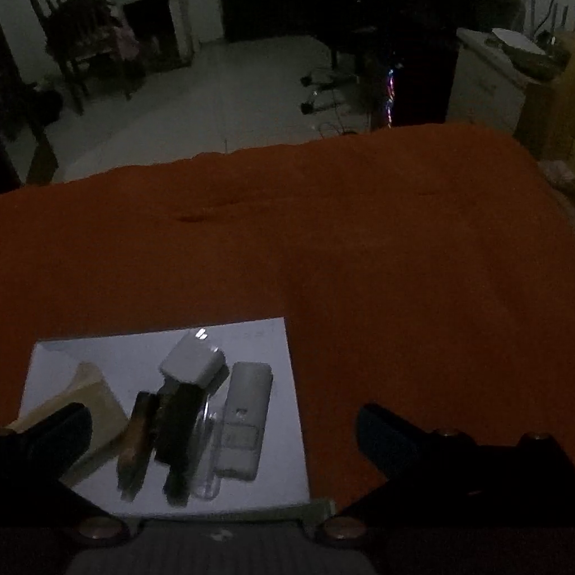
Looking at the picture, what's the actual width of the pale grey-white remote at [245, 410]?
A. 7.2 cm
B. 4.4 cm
B
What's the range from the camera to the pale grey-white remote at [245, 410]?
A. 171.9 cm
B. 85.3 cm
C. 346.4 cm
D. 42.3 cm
D
